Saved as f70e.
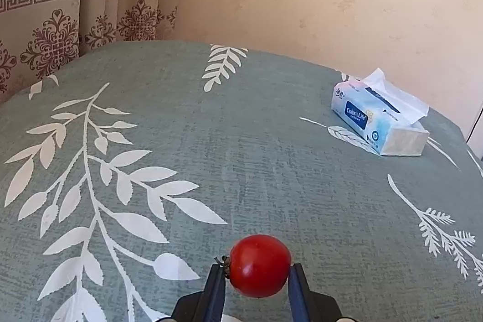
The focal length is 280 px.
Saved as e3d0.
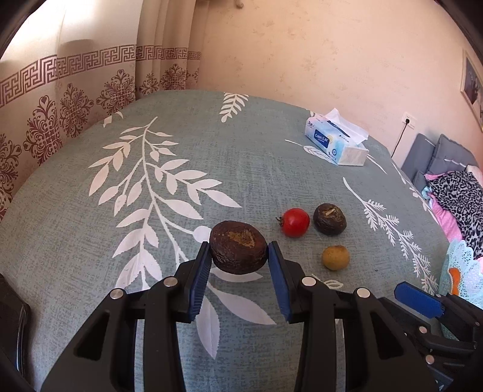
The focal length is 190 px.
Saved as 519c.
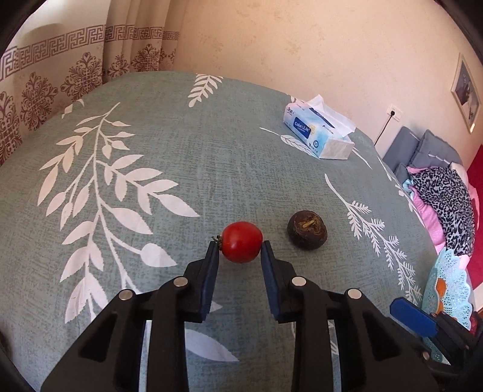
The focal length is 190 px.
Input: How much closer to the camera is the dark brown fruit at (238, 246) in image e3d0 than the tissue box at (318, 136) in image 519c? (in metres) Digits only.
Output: 0.157
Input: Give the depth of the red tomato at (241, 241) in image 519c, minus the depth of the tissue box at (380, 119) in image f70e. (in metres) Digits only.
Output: -0.191
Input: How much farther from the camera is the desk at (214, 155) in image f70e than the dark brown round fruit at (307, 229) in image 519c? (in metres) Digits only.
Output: 0.093
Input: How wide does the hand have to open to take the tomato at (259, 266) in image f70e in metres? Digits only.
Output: 0.029
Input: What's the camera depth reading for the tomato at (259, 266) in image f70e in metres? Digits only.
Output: 0.113
